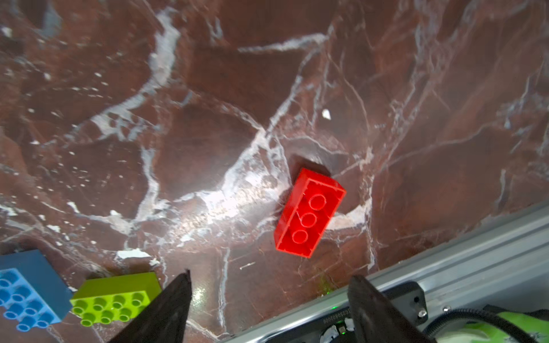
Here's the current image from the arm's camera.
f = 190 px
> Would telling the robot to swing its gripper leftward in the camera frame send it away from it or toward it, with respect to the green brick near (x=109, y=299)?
toward it
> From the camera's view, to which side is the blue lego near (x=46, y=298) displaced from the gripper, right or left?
left
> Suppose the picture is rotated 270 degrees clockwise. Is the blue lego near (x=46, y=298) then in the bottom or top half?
bottom
